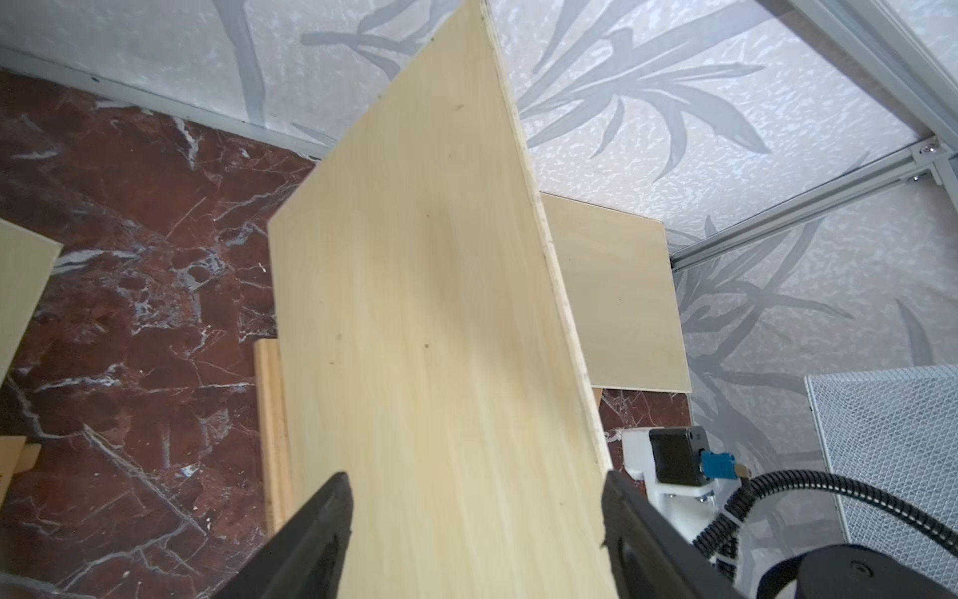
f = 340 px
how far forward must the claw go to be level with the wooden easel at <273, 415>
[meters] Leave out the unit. 0.184
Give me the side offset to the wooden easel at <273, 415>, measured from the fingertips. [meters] 0.200 to the left
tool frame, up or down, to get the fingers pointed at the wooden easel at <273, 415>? down
